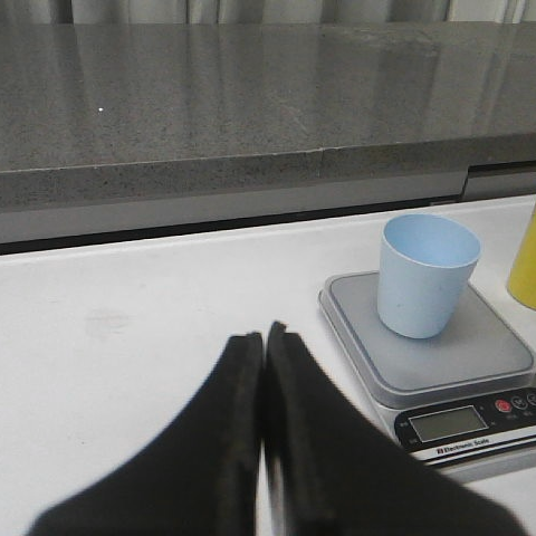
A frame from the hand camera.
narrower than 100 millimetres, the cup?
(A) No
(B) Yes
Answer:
(B)
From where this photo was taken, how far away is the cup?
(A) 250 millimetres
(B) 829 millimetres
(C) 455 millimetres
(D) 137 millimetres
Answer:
(C)
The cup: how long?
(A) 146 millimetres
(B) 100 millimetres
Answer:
(B)
